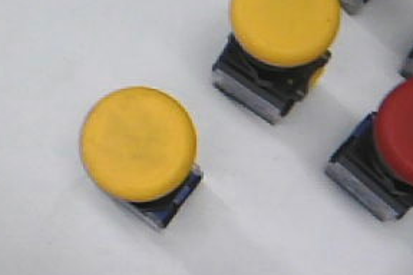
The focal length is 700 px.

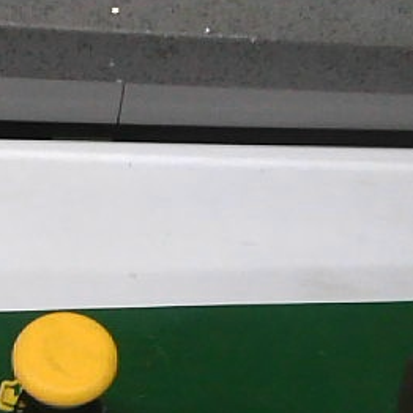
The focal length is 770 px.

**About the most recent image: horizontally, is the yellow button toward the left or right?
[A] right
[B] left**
[B] left

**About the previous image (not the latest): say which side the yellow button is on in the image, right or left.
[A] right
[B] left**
[B] left

